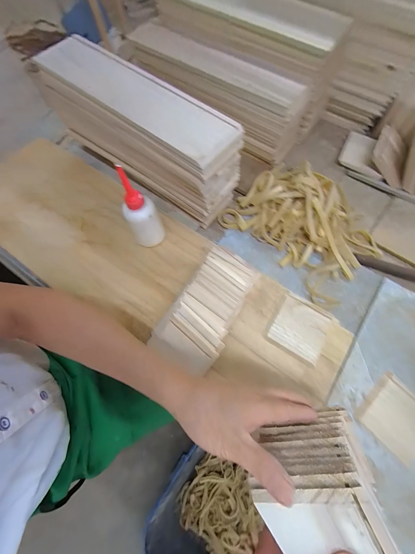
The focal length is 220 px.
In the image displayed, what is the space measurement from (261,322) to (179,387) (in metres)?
0.217

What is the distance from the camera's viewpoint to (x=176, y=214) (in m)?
0.470

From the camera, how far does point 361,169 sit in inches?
18.84

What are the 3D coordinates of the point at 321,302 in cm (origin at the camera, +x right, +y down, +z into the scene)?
(20.8, 4.7, 40.0)

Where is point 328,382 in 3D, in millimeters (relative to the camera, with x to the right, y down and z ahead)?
(193, 168, 347)

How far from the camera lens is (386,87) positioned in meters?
0.442

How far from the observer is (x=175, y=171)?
347mm

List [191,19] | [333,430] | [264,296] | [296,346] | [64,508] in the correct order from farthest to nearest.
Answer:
[64,508] → [191,19] → [264,296] → [296,346] → [333,430]

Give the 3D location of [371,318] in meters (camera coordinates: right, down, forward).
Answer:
(0.295, 0.075, 0.392)

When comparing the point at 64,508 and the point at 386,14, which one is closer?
the point at 386,14

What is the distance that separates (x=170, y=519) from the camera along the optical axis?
2.622ft

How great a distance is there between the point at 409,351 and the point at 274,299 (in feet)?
0.782

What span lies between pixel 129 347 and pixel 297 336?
0.274m

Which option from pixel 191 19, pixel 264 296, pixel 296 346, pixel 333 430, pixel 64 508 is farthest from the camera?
pixel 64 508

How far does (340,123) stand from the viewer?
52.1 centimetres

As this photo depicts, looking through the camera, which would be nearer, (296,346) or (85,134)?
(296,346)

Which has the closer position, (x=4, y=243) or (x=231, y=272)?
(x=231, y=272)

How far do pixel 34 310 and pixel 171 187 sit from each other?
0.289 m

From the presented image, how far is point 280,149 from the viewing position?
1.541 feet

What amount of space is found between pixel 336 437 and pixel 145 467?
0.963m

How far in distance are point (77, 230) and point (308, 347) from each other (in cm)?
49.8

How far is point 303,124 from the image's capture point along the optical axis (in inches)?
18.45

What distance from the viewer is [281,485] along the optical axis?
171 mm
